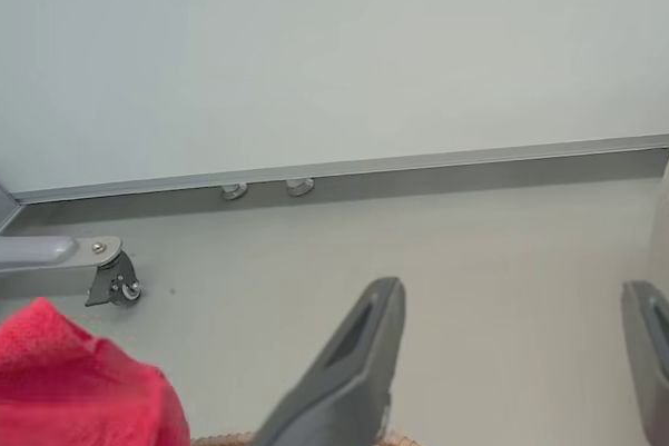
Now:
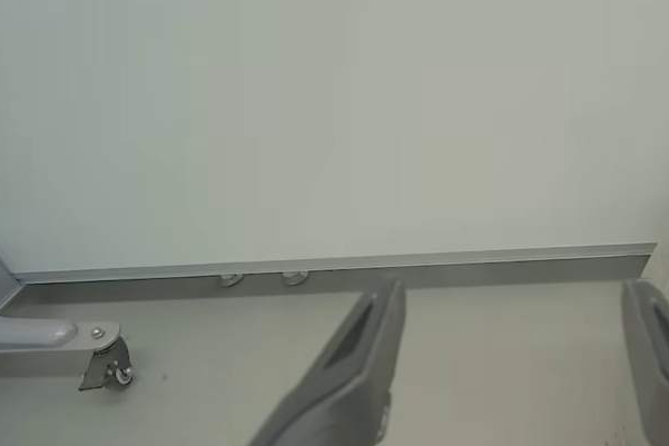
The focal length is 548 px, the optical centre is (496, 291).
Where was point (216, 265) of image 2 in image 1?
[215, 174]
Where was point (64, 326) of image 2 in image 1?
[63, 242]
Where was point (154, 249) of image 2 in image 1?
[149, 160]
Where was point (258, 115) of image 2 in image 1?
out of view
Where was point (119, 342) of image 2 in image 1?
[122, 256]
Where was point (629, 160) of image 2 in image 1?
[657, 34]
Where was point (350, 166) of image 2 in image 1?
[346, 54]
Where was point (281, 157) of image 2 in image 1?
[271, 47]
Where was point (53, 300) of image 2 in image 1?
[58, 221]
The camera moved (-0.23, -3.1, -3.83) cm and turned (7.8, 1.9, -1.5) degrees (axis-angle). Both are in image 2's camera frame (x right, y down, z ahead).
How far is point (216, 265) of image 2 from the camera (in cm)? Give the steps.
In image 1: (215, 174)
Lens distortion: small
With the camera's turn undone = (215, 174) rotated by (-7.8, -1.9, 1.5) degrees = (200, 241)
Parallax in y = 241 - 265 = -24 px
Pixels from centre = 241 - 291 = -50 px
Depth = (focal length * move down - pixels from centre * move ahead) / parallax = (548 * (-3.1) - (-50) * (-3.83)) / (-24) = (-1698.8 - 191.5) / (-24) = -1890.3 / (-24) = 78.8 cm
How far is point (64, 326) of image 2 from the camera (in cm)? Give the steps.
In image 1: (63, 242)
Lens distortion: too large to triangulate
Depth by eye: about 70.5 cm
